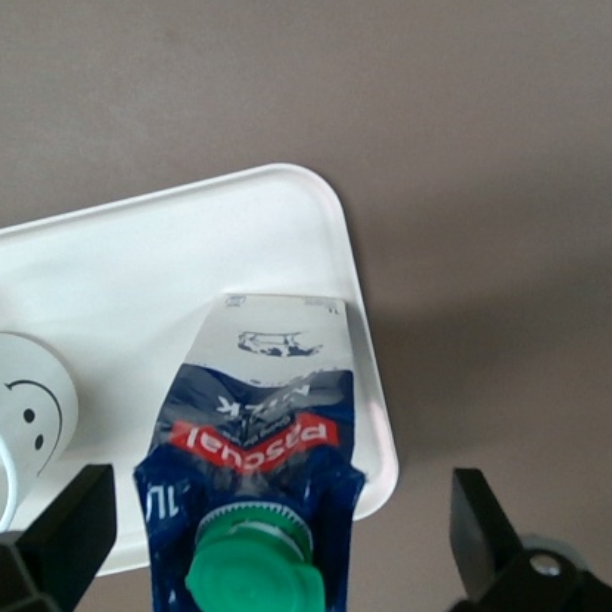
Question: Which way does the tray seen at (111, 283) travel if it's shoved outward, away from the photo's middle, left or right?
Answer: left

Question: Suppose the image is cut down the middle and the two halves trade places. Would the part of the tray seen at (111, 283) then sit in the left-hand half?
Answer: no

